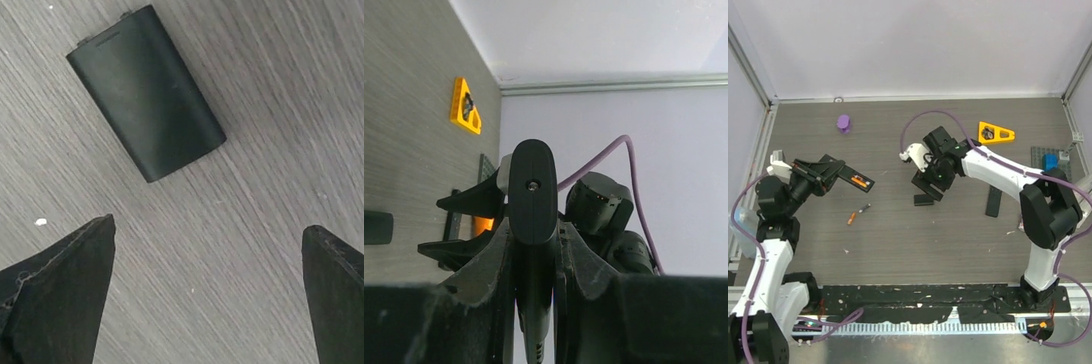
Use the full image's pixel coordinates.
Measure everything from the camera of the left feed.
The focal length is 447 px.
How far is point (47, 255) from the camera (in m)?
0.11
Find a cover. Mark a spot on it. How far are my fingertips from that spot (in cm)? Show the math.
Where the fingertips would meet: pixel (205, 229), depth ≈ 14.9 cm
Cover: pixel (147, 92), depth ≈ 17.7 cm
Ahead = object depth − fingertip depth = 17.7 − 14.9 = 2.8 cm
Right of the fingertips ≈ -2.4 cm
Down from the fingertips ≈ -5.1 cm
Distance = √(ahead² + right² + down²) = √(2.8² + (-2.4)² + (-5.1)²) = 6.3 cm
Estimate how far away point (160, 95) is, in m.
0.18
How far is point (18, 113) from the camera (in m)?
0.19
